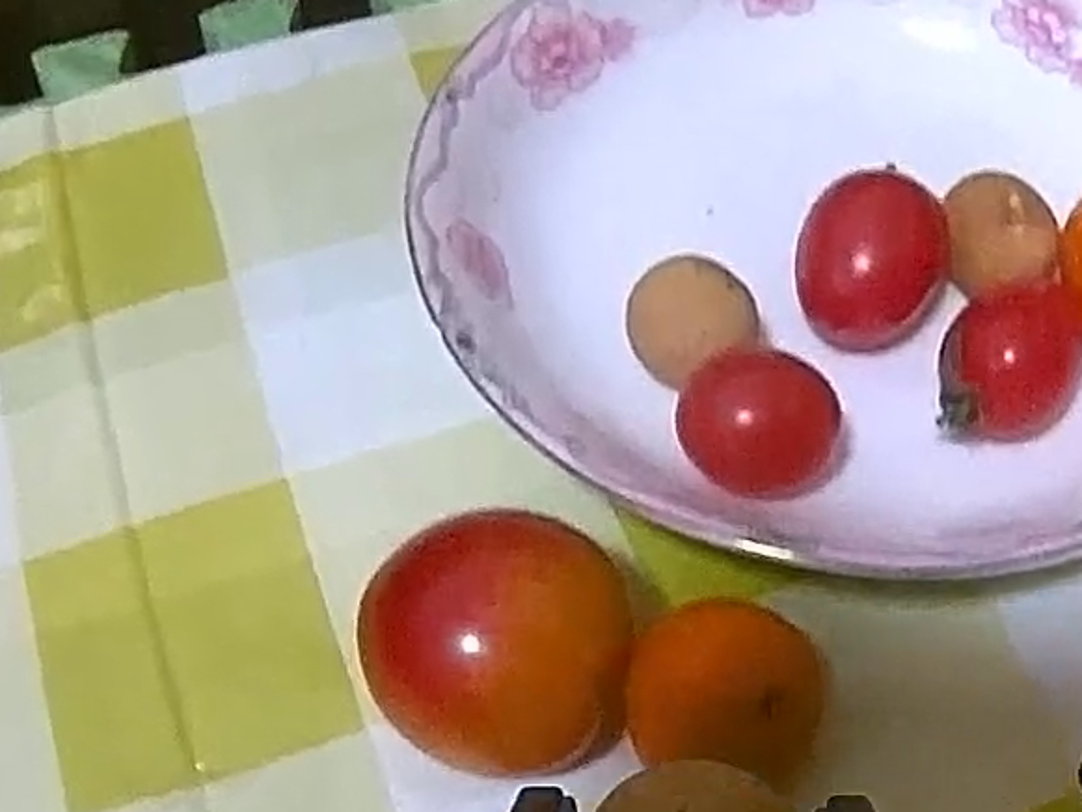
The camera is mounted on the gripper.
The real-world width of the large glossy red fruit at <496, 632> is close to 4 cm.
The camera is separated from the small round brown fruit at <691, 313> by 25 cm.
